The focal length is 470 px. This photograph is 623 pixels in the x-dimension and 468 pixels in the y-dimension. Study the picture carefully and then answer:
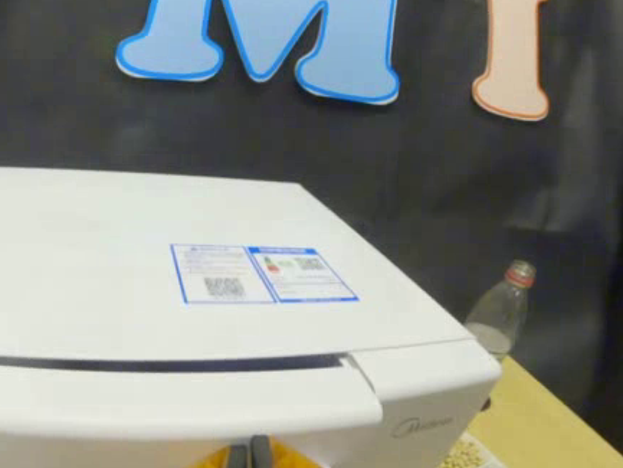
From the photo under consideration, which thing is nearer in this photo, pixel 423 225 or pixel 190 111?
pixel 190 111

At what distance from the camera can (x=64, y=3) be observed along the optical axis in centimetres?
37.9

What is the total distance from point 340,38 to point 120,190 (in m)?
0.374

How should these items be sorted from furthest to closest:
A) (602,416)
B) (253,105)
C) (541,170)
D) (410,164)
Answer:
(602,416) > (541,170) > (410,164) > (253,105)

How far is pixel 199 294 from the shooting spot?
20.4 cm

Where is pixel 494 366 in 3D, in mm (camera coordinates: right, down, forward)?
(89, 70, 198)

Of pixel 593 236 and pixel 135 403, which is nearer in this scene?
pixel 135 403

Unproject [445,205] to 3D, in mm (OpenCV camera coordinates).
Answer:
(202, -49, 668)

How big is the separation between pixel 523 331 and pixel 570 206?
278 mm

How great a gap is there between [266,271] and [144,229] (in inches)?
3.18

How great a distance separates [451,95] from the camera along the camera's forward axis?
2.043 feet

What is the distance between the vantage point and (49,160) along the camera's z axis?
43.3cm

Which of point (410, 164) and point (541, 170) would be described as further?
point (541, 170)

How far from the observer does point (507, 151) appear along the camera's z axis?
68.4 cm

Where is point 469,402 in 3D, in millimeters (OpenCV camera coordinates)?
(77, 88, 195)

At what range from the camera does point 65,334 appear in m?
0.152

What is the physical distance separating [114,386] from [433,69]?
61.5cm

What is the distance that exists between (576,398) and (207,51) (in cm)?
109.6

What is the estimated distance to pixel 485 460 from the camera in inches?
17.27

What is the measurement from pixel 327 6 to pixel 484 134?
319mm

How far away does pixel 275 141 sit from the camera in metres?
0.546

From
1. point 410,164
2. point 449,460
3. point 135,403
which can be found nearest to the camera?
point 135,403

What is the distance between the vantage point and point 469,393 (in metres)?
0.191
